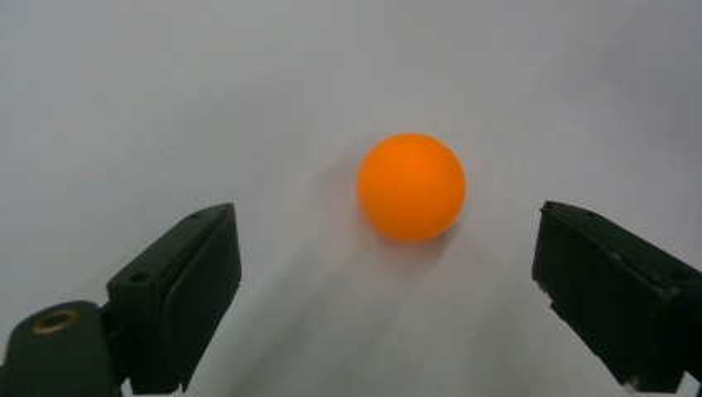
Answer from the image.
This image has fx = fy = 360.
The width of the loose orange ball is 4 centimetres.
